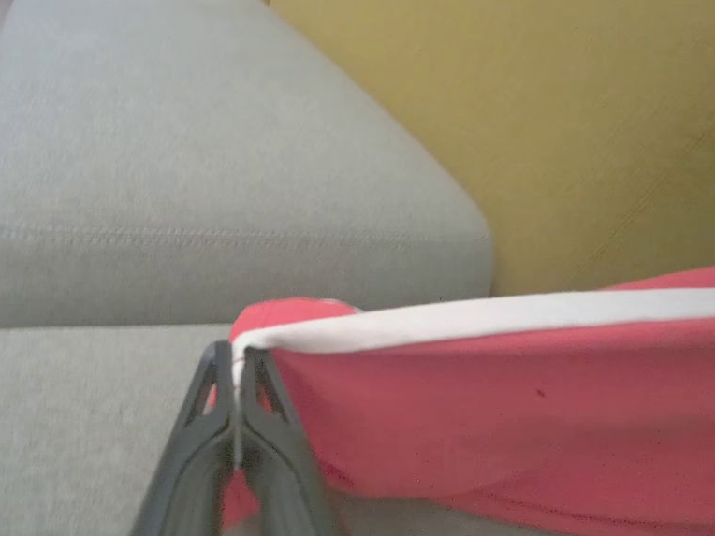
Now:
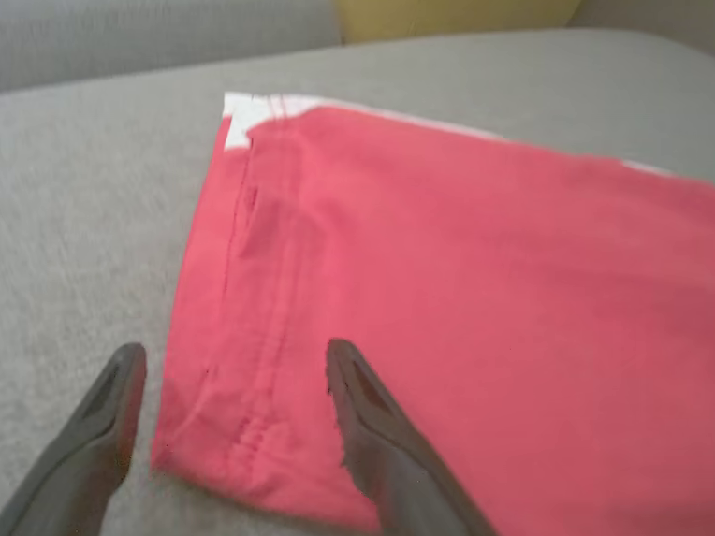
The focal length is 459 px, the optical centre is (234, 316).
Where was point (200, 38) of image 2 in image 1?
[373, 269]
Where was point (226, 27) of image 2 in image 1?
[398, 263]
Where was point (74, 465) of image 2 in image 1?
on the gripper
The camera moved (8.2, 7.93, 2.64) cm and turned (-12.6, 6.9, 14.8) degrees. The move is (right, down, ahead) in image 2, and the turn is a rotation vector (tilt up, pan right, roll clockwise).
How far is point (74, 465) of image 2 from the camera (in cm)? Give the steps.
Match in image 1: it moves with the camera, so can't triangulate
Estimated depth ~ 7.2 cm
